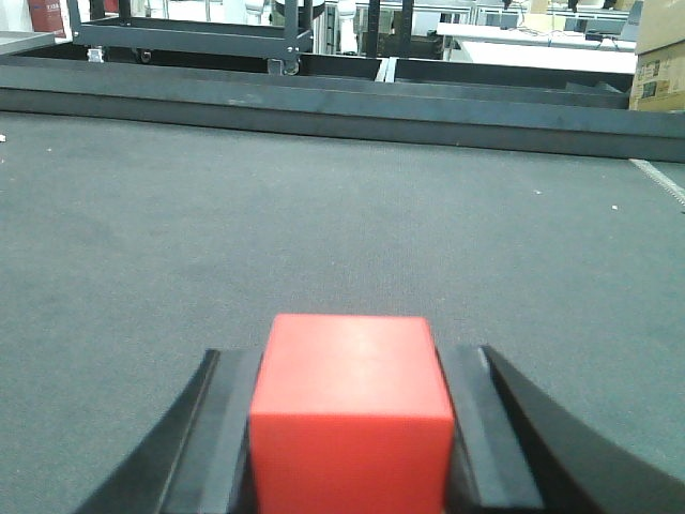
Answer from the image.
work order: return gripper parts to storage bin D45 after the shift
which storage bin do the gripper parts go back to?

bin D45

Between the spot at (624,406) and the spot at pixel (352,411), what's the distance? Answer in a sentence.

The distance of the spot at (624,406) from the spot at pixel (352,411) is about 37.2 cm.

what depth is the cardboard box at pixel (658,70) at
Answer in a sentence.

The image puts the cardboard box at pixel (658,70) at a depth of 92.2 cm.

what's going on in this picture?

a gripper has a bright block between its dark fingers above a dark grey surface, with metal frames, white tables and cardboard in the background.

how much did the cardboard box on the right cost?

can't tell from the photo

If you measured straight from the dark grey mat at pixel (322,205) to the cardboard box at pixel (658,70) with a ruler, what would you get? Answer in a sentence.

Measured point to point, the dark grey mat at pixel (322,205) and the cardboard box at pixel (658,70) are 66.9 cm apart.

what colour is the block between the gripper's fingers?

red

